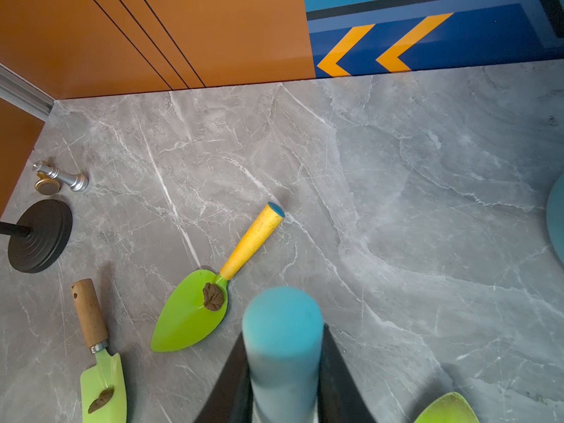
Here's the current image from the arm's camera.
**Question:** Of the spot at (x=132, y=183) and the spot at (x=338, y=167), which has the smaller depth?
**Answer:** the spot at (x=338, y=167)

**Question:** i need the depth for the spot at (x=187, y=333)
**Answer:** 28.4 cm

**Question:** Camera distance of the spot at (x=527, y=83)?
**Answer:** 26.5 cm

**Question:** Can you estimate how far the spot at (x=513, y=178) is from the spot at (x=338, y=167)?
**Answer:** 18.2 cm

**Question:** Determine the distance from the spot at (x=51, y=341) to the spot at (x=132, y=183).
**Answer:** 23.3 cm

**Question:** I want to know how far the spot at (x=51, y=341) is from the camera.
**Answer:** 34.4 cm

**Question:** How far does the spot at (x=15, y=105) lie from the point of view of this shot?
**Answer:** 48.9 cm

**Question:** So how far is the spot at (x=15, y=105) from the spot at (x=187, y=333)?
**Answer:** 58.7 cm

